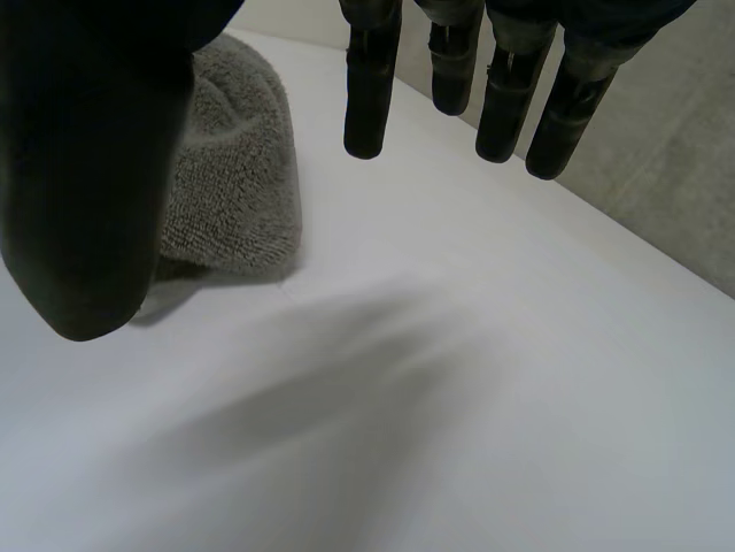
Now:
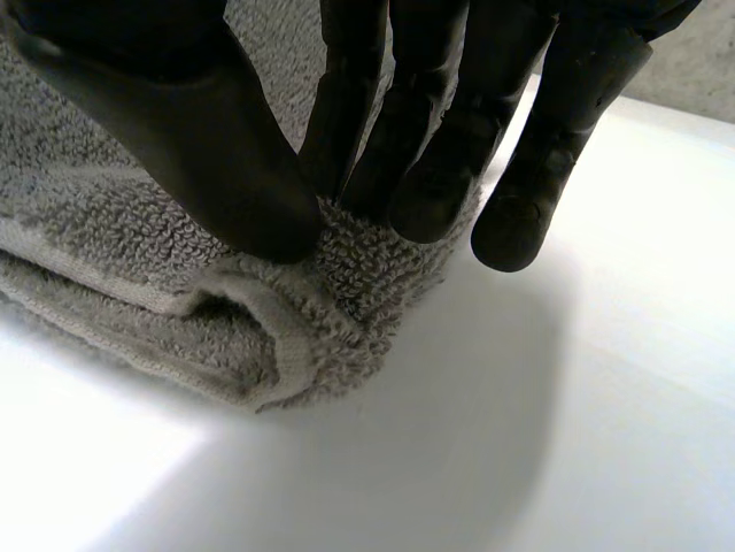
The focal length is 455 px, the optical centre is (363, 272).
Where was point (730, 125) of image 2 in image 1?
out of view
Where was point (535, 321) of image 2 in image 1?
[512, 512]
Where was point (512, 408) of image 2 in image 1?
out of view
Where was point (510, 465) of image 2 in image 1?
out of view
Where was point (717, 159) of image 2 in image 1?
out of view
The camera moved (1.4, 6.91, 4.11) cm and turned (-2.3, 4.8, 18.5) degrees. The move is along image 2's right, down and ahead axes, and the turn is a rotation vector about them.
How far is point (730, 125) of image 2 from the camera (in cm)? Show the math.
Match in image 1: out of view, so can't triangulate
Depth by eye ≈ 48.9 cm
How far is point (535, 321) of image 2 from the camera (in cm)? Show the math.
Match in image 1: (512, 512)
Lens distortion: small
With the camera's turn undone = (512, 512) rotated by (2.3, -4.8, -18.5) degrees = (531, 432)
Parallax in y = 432 - 321 = 111 px
Pixels from centre = 432 - 272 = 160 px
Depth = (focal length × move down - pixels from centre × move ahead) / parallax = (455 × 6.91 - 160 × 4.11) / 111 = (3144.05 - 657.6) / 111 = 2486.45 / 111 = 22.4 cm
